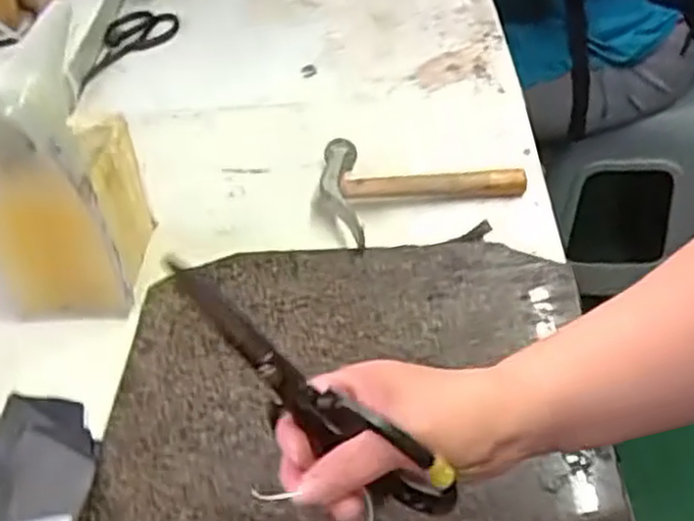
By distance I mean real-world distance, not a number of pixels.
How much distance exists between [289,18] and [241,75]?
13.0cm

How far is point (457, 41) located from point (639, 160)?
19.13 inches

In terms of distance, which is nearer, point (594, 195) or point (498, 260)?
point (498, 260)

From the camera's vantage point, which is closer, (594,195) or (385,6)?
(385,6)

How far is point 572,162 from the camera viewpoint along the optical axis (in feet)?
4.138

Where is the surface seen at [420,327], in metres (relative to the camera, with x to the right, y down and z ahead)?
(0.055, 0.051, 0.570)

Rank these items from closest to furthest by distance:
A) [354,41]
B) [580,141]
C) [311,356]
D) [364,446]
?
[364,446] < [311,356] < [354,41] < [580,141]

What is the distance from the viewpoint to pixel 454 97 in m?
0.932

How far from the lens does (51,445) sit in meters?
0.524

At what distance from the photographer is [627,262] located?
4.712ft

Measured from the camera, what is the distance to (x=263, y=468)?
497 mm

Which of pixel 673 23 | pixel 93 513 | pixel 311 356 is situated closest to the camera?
pixel 93 513

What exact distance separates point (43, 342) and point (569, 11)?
2.881ft

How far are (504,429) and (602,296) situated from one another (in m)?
1.189

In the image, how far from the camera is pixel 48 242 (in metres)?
0.611

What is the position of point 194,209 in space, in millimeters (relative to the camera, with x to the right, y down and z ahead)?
(-199, -66, 976)

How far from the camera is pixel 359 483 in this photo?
366 millimetres

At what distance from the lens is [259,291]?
61.2 centimetres

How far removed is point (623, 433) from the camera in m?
0.383

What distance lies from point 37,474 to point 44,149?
0.724 ft

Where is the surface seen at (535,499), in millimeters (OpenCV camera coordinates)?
(116, 147, 467)

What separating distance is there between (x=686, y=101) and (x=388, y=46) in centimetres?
55.6
